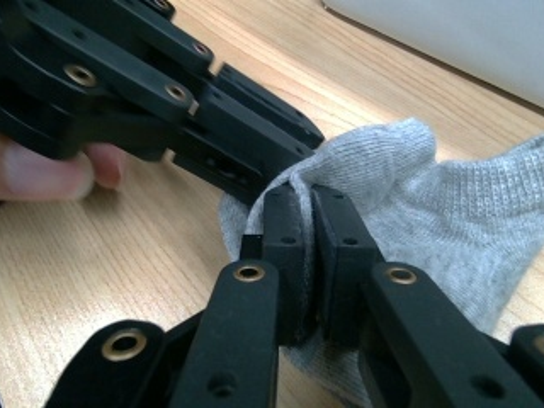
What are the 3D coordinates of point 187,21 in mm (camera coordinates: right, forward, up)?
(-47, 207, 103)

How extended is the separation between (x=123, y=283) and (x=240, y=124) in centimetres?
7.0

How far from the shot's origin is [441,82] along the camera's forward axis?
16.7 cm

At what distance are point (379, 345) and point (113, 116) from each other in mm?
73

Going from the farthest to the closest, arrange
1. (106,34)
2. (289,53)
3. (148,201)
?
(289,53), (148,201), (106,34)

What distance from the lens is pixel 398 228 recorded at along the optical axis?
101mm

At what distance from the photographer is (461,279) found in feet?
0.289

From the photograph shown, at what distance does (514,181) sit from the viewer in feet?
0.294

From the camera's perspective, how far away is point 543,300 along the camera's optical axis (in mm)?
110

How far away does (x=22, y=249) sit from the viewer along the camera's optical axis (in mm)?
131

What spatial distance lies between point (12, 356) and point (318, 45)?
0.590ft

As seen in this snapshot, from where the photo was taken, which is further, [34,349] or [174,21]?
[174,21]

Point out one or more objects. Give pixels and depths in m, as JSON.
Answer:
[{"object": "sock", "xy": [459, 194], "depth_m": 0.096}]

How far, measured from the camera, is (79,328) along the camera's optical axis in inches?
4.50

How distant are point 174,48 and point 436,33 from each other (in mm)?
118

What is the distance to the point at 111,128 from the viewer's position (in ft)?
0.276

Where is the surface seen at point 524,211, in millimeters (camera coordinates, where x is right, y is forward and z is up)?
(64, 93, -2)
